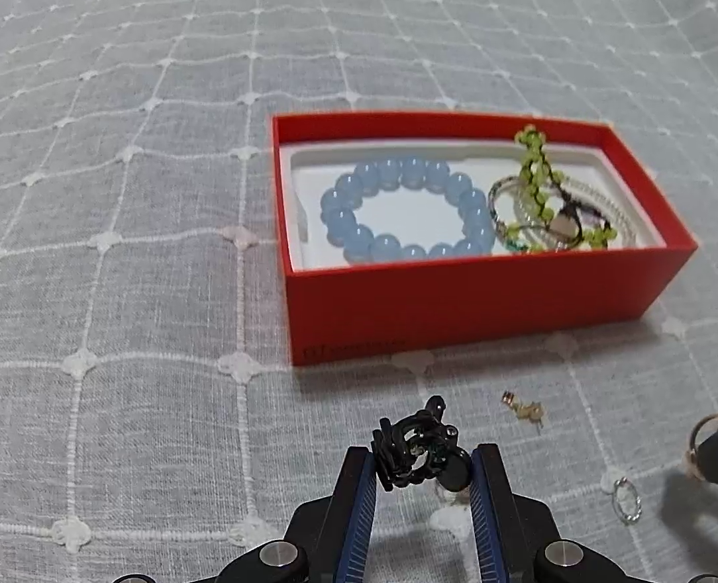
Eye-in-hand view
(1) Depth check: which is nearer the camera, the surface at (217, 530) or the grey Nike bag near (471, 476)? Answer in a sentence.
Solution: This image doesn't seem to have a grey Nike bag in it.
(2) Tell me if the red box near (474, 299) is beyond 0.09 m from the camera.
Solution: Yep
